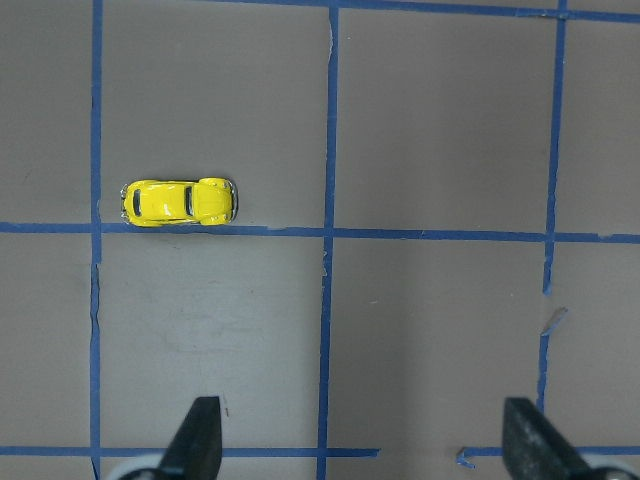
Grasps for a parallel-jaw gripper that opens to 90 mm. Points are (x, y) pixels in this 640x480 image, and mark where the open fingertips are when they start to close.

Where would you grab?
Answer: [[180, 172], [183, 234]]

